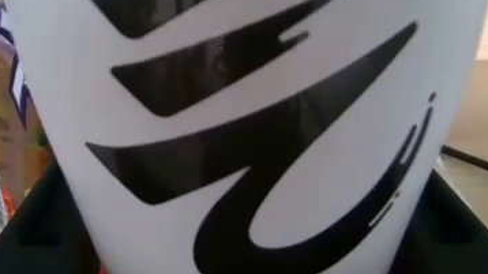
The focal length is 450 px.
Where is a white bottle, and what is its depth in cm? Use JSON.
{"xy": [246, 18], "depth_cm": 5.0}
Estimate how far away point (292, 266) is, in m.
0.069
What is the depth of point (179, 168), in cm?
6.1
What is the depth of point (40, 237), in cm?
8.6
